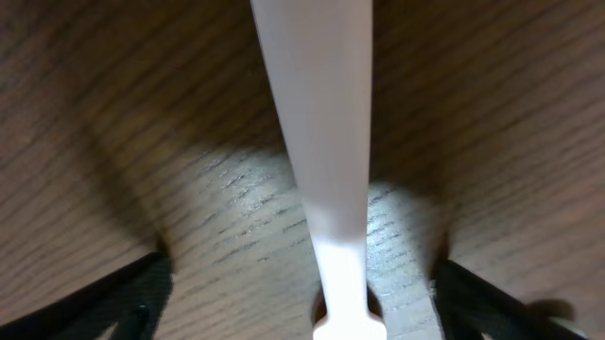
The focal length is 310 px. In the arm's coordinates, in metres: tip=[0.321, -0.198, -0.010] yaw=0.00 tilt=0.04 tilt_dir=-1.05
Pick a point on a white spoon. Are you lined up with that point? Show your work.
White spoon: pixel (314, 31)
Where the gripper would land: (298, 273)
Offset right in the image ≈ 0.003 m
Offset up in the image ≈ 0.071 m
Image right, in the arm's axes = (cos(yaw), sin(yaw)) = (cos(0.00), sin(0.00)) = (1.000, 0.000)
Image up, in the arm's axes = (-sin(yaw), cos(yaw)) = (0.000, 1.000)
Move = offset right × image right + offset up × image up = 0.003 × (1.000, 0.000) + 0.071 × (0.000, 1.000) = (0.003, 0.071) m
New position = tip + move = (0.321, -0.198) + (0.003, 0.071) = (0.324, -0.127) m
Length of the move = √(0.003² + 0.071²) = 0.071 m
Lined up (within 0.02 m)? 0.071 ≥ 0.02, so no
